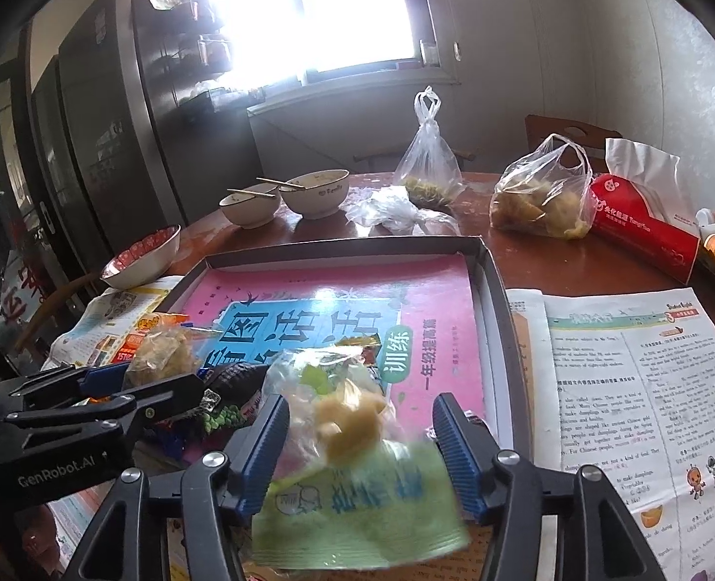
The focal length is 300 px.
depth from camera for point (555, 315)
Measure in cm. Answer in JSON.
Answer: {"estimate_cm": 21.1}
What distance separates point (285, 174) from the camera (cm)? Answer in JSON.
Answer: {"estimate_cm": 131.5}
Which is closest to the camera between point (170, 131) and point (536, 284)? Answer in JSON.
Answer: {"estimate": "point (536, 284)"}
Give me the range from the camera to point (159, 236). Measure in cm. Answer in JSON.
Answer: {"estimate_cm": 48.7}
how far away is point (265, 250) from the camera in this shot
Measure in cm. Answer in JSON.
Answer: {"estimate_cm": 30.9}
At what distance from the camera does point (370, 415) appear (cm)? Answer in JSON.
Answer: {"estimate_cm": 10.7}
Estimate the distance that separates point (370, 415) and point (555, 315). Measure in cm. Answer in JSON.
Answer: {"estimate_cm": 19.3}
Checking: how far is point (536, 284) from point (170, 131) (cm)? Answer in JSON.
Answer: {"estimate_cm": 106.7}
